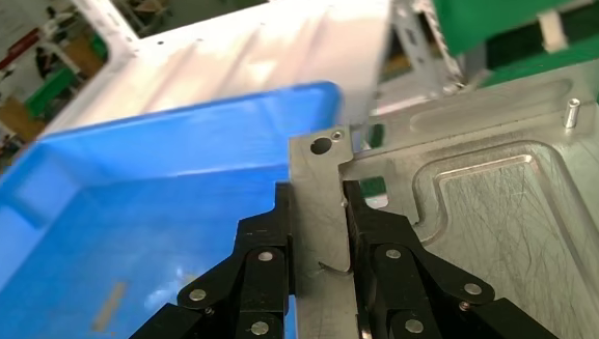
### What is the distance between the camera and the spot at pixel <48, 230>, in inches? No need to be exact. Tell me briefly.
The depth of the spot at pixel <48, 230> is 18 inches.

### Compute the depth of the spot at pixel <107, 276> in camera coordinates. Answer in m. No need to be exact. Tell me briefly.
The spot at pixel <107, 276> lies at roughly 0.38 meters from the camera.

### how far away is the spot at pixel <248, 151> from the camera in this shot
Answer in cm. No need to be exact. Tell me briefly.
Relative to the camera, the spot at pixel <248, 151> sits at a depth of 41 centimeters.

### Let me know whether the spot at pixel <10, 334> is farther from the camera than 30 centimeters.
Yes

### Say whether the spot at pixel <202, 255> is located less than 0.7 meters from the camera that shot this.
Yes

